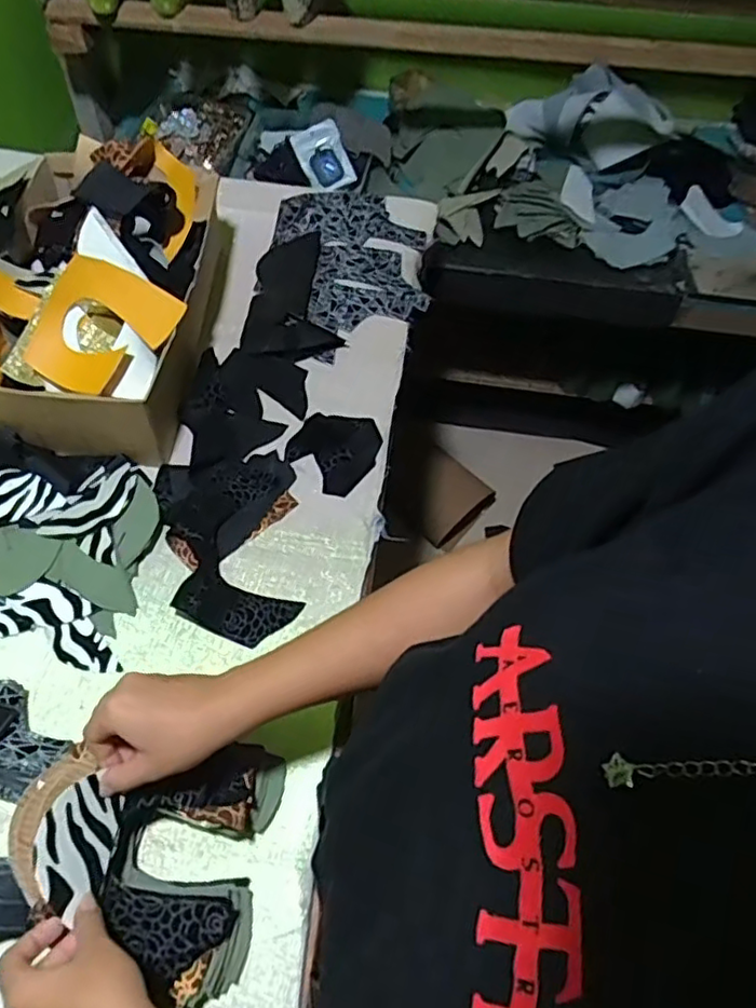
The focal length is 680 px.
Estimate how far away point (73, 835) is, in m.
0.46
